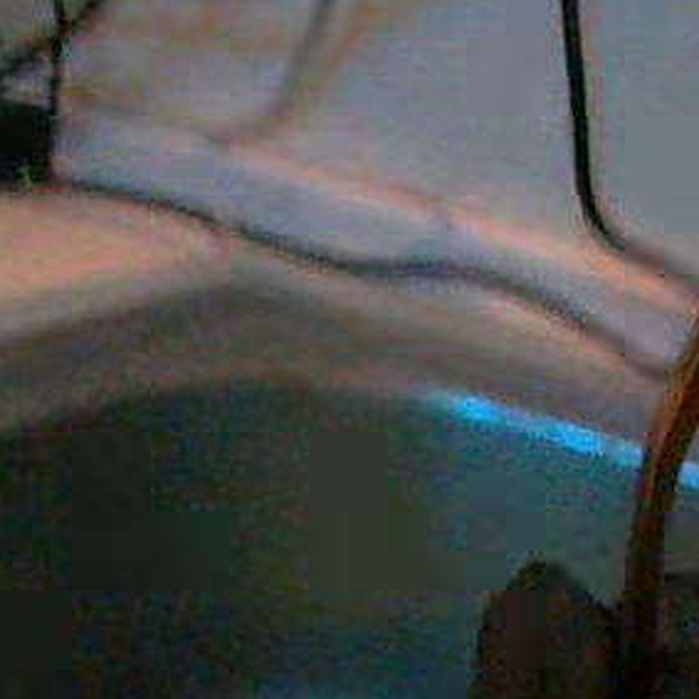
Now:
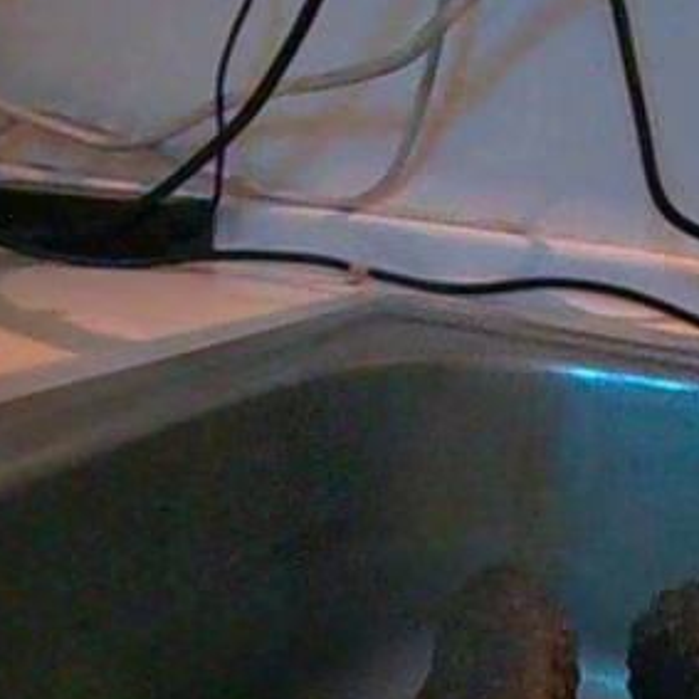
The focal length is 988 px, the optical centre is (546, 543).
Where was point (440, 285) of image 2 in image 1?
[321, 256]
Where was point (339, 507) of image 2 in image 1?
[150, 552]
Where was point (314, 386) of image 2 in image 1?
[125, 404]
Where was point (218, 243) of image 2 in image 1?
[52, 165]
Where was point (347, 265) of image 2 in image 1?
[208, 216]
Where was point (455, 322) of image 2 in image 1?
[329, 318]
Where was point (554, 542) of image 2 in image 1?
[421, 599]
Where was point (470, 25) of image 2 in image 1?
out of view
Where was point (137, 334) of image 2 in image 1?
out of view
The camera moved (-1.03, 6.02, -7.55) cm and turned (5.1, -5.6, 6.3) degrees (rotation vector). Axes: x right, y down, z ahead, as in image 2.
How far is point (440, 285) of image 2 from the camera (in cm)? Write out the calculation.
In image 1: (321, 256)
Lens distortion: small
With the camera's turn undone = (321, 256) rotated by (-5.1, 5.6, -6.3) degrees = (400, 373)
Parallax in y = 373 - 285 = 88 px
Pixels from centre = 373 - 543 = -170 px
Depth = (focal length * move down - pixels from centre * move ahead) / parallax = (988 * 6.02 - (-170) * (-7.55)) / 88 = (5947.76 - 1283.5) / 88 = 4664.26 / 88 = 53.0 cm
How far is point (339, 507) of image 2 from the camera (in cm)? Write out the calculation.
In image 1: (150, 552)
Lens distortion: small
With the camera's turn undone = (150, 552) rotated by (-5.1, 5.6, -6.3) degrees = (264, 676)
Parallax in y = 676 - 507 = 169 px
Pixels from centre = 676 - 543 = 133 px
Depth = (focal length * move down - pixels from centre * move ahead) / parallax = (988 * 6.02 - 133 * (-7.55)) / 169 = (5947.76 - (-1004.15)) / 169 = 6951.91 / 169 = 41.1 cm
